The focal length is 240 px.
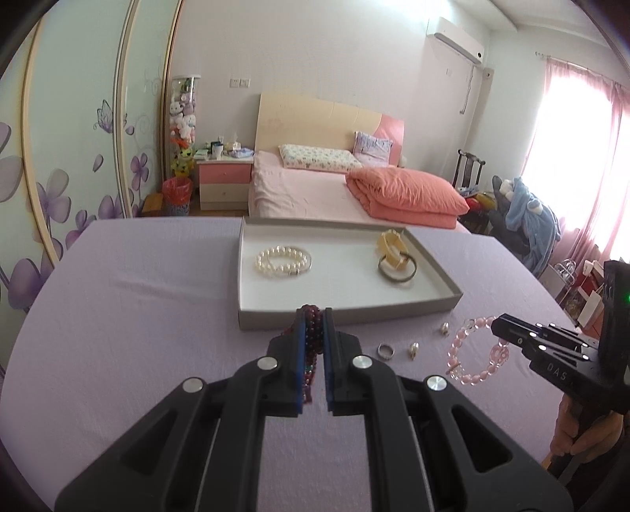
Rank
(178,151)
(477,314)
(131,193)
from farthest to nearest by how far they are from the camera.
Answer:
(178,151), (131,193), (477,314)

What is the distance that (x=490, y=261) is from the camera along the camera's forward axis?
0.525 m

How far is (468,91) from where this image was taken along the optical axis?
2.067 m

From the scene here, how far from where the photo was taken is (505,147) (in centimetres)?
193.6

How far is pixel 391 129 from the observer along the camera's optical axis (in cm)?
216.2

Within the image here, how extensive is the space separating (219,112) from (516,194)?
8.788 ft

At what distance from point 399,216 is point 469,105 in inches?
97.79

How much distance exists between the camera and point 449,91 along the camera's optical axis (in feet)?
6.732

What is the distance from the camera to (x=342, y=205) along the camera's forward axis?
1.381 meters

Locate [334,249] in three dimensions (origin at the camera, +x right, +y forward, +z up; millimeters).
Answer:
(35, 422, 13)

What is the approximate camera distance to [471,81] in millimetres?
1971

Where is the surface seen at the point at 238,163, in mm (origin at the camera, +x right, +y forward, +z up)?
(-601, 1765, 749)

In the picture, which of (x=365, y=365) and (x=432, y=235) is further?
(x=432, y=235)

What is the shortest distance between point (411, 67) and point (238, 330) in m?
2.849

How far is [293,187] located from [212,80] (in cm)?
134.1

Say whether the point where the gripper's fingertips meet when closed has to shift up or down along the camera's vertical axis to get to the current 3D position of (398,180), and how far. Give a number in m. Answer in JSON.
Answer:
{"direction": "up", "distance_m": 0.470}

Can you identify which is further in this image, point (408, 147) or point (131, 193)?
point (408, 147)

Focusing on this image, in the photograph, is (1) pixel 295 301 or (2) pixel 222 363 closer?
(2) pixel 222 363

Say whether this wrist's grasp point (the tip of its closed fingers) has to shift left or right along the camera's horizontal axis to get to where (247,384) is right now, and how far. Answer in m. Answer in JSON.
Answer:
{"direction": "left", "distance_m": 0.019}

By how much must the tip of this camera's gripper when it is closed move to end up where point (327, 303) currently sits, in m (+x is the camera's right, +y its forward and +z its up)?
(0.018, 0.185, -0.027)

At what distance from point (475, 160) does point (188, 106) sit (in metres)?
2.940

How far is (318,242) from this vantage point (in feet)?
1.406

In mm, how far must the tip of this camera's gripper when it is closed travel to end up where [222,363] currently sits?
149

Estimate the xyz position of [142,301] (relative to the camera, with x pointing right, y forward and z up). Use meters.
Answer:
(-0.223, 0.253, -0.057)

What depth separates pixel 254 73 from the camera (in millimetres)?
1619

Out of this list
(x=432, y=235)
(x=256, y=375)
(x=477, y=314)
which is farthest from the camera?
(x=432, y=235)

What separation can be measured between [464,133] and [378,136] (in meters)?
1.441
